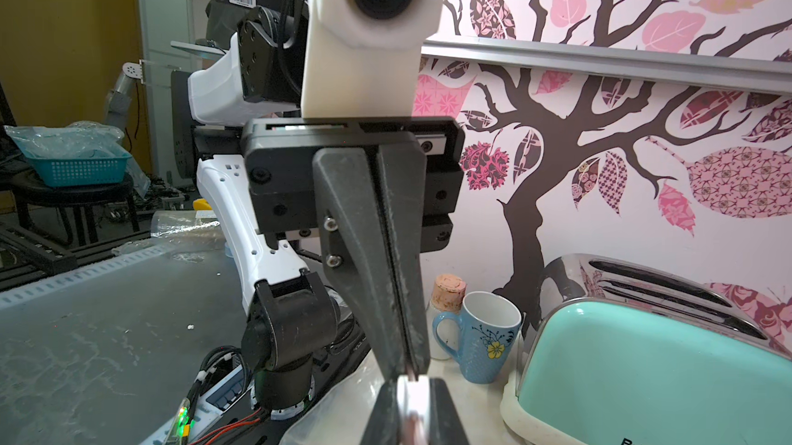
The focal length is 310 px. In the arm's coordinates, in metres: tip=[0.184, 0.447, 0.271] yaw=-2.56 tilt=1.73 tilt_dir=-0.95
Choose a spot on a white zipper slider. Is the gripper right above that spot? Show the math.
White zipper slider: at (414, 394)
Going straight down, the gripper lands at: (416, 400)
Offset right in the picture ≈ -0.002 m
Offset up in the picture ≈ -0.008 m
Picture right, in the arm's axes = (cos(yaw), sin(yaw)) = (cos(-2.56), sin(-2.56)) = (-0.836, -0.549)
Picture up, in the arm's axes = (-sin(yaw), cos(yaw)) = (0.549, -0.836)
Move = offset right · picture right + offset up · picture up = -0.002 · (-0.836, -0.549) + (-0.008) · (0.549, -0.836) = (-0.003, 0.008) m
Goal = tip + move = (0.184, 0.447) + (-0.003, 0.008) = (0.181, 0.455) m
Length of the move = √((-0.003)² + 0.008²) = 0.009 m
Lined up (within 0.02 m)? 0.009 < 0.02, so yes
